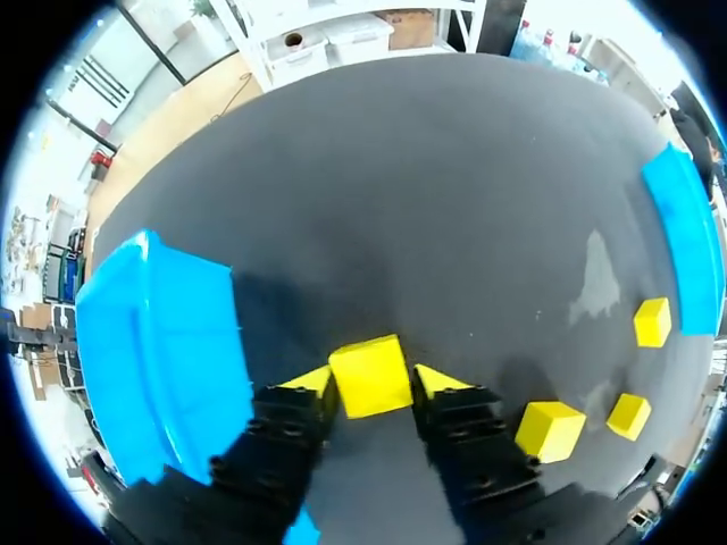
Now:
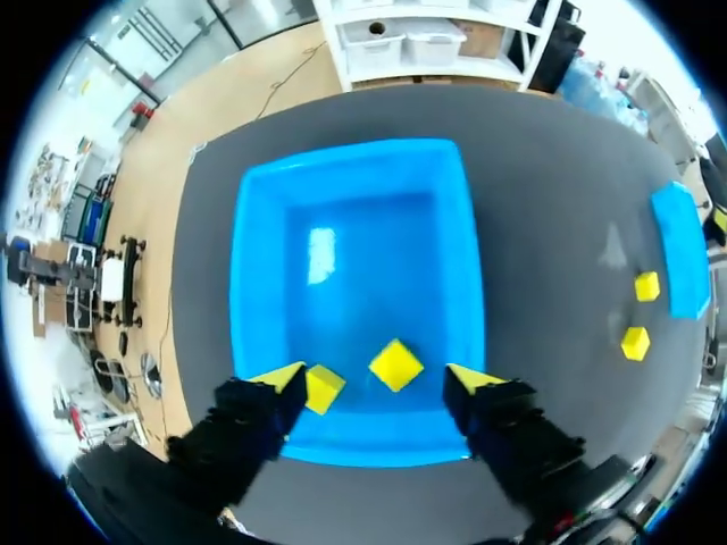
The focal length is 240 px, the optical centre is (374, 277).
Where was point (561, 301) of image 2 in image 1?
hidden
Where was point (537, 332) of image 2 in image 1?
[427, 467]
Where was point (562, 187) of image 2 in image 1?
[484, 192]
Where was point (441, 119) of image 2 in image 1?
[260, 141]
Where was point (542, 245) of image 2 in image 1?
[430, 331]
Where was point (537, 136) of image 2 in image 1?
[431, 110]
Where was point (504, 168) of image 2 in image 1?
[350, 191]
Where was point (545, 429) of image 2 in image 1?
on the gripper
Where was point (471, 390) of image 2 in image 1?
on the gripper
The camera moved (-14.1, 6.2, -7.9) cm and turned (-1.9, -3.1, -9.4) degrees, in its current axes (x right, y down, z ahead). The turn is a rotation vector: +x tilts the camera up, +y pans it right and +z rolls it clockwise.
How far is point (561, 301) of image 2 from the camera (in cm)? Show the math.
Match in image 1: hidden, so can't triangulate
Depth ≈ 19.1 cm
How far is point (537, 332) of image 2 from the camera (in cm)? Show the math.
Match in image 1: (427, 467)
Lens distortion: too large to triangulate
Depth ≈ 19.0 cm
